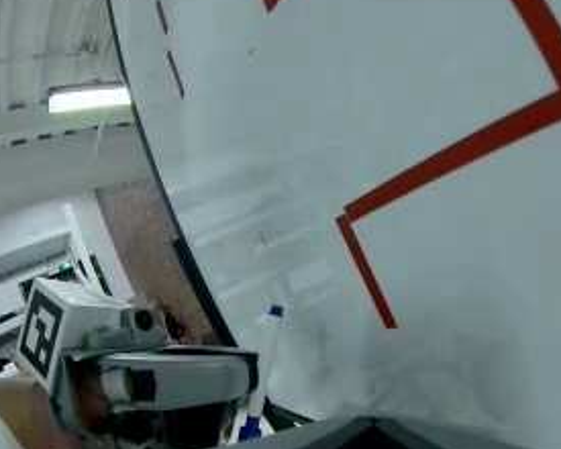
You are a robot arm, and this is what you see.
The spot at (329,76) sits 0.165 m from the camera.
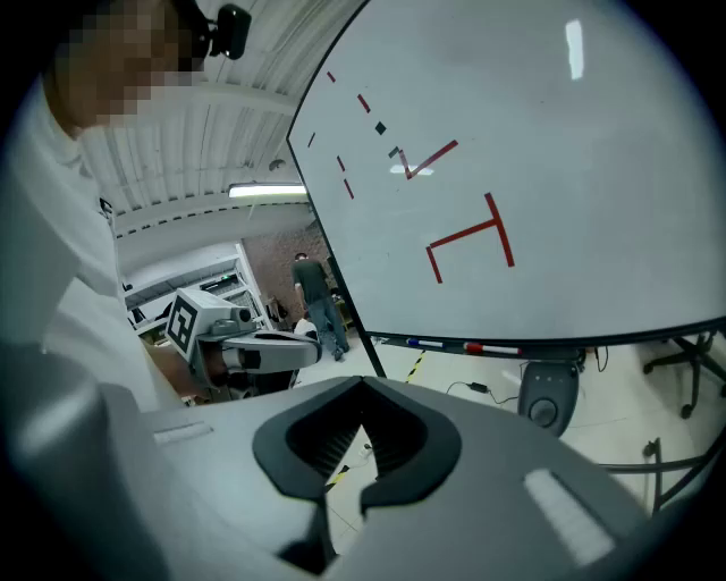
The spot at (306,212) sits 3.760 m from the camera.
